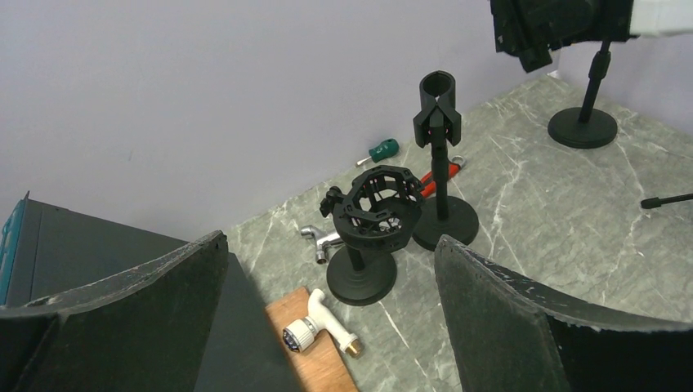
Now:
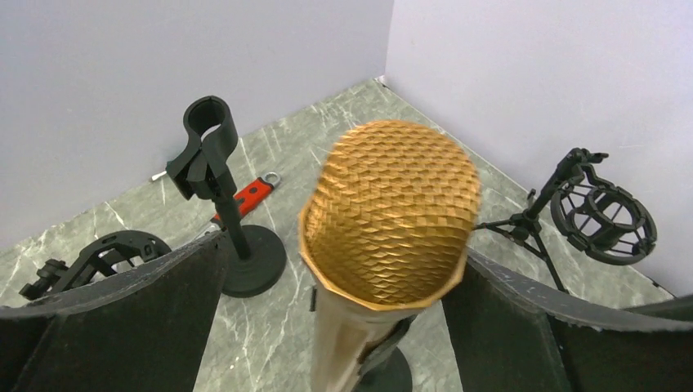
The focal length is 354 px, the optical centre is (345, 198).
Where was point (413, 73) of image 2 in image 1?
hidden
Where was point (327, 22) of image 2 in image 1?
hidden
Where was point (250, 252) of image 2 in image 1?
[448, 215]
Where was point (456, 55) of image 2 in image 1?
hidden
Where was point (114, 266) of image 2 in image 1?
[375, 194]
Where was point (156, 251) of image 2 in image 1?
[408, 177]
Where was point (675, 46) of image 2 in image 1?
out of view
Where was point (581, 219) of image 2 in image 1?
out of view
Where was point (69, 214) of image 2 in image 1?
[300, 189]
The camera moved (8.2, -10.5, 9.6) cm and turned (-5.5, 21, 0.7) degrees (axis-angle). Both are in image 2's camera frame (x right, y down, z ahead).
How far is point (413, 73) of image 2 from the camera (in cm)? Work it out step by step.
Same point in image 1: hidden, so can't triangulate
Estimated depth: about 73.6 cm
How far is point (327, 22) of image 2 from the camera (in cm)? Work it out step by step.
Same point in image 1: hidden, so can't triangulate
Estimated depth: about 61.9 cm
